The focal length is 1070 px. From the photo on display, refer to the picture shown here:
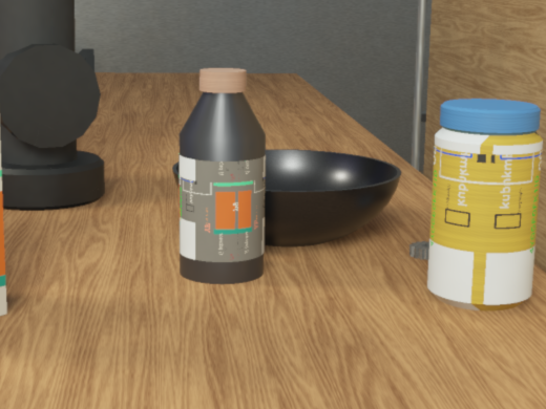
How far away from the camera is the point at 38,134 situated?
2.889ft

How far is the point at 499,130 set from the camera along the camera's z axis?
621 millimetres

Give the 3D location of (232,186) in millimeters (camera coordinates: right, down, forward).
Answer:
(-26, -12, 679)

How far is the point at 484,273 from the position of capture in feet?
2.089

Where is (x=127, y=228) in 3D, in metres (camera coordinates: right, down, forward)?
(-0.114, 0.019, 0.836)

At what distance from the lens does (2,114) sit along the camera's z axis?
86.5cm

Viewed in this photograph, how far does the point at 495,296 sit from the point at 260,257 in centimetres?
15.7

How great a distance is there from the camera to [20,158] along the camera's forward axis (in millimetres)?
900

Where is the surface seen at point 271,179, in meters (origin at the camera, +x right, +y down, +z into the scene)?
(-0.001, -0.021, 0.890)

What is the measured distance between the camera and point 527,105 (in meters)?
0.645

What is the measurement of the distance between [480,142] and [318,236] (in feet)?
0.582

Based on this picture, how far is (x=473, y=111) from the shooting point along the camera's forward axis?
0.623 metres

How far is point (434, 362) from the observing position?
1.842 ft

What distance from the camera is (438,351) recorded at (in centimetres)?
57.7
